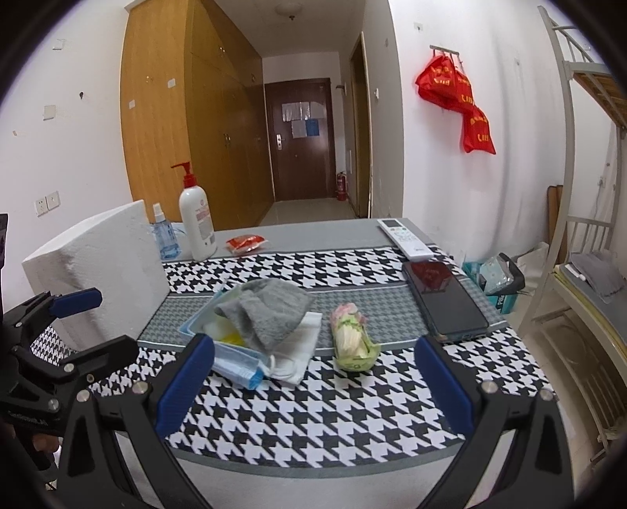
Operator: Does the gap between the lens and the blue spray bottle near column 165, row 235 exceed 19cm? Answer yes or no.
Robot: yes
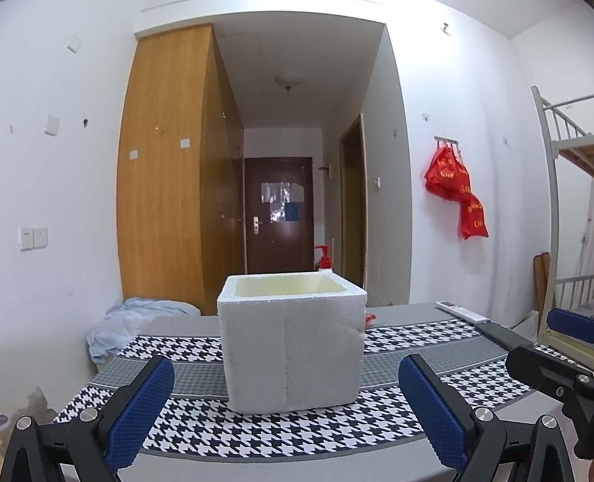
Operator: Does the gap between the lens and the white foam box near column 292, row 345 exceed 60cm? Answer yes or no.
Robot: no
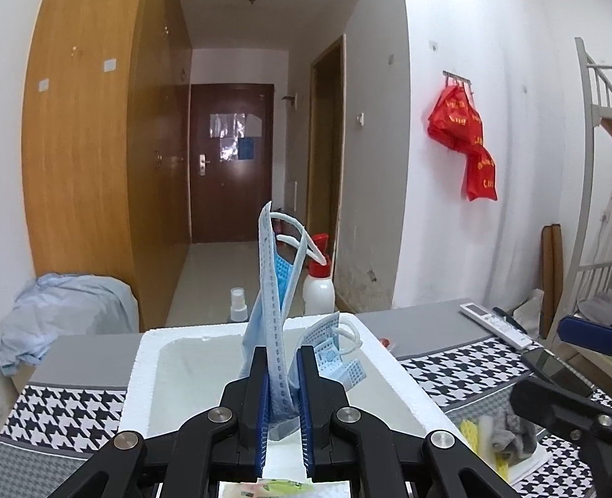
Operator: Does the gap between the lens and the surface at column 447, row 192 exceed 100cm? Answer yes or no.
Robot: yes
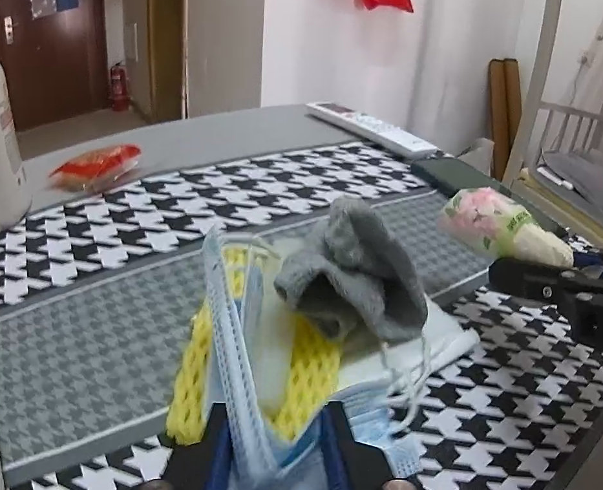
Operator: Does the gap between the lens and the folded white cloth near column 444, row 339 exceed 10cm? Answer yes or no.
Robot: yes
